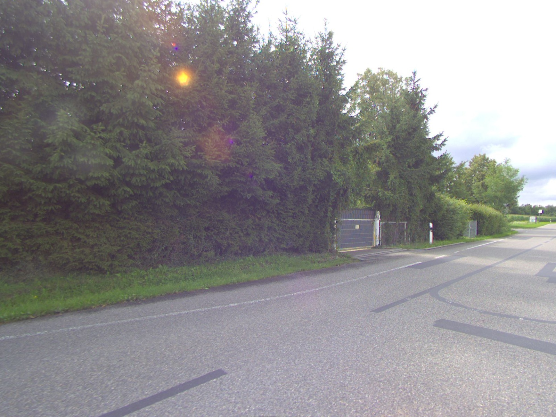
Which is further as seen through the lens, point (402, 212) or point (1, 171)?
point (402, 212)

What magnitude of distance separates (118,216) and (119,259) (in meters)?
0.96

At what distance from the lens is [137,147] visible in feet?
22.5

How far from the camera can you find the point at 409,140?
675 inches

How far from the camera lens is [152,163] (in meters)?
7.33

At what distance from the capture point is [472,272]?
8.90 metres

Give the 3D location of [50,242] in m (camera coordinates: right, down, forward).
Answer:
(-4.71, 0.68, 6.98)

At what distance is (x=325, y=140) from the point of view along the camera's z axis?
44.3ft

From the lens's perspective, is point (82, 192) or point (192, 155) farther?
point (192, 155)

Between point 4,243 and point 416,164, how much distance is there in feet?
58.4

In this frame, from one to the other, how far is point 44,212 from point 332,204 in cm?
959

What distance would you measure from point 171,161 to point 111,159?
52.1 inches

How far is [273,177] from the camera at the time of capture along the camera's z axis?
35.8 ft

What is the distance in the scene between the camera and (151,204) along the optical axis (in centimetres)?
830

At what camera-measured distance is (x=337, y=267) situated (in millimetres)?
9632

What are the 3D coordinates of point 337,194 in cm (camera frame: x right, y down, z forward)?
(226, -53, 1310)

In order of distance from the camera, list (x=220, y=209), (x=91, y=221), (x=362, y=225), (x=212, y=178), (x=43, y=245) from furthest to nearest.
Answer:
1. (x=362, y=225)
2. (x=220, y=209)
3. (x=212, y=178)
4. (x=91, y=221)
5. (x=43, y=245)

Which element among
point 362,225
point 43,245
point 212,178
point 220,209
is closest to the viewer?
point 43,245

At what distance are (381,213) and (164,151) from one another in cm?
1290

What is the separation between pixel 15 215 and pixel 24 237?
454 millimetres

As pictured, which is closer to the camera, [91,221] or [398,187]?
[91,221]

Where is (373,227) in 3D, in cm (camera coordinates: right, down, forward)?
(467, 88, 1675)

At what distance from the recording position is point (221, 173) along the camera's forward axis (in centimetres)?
938
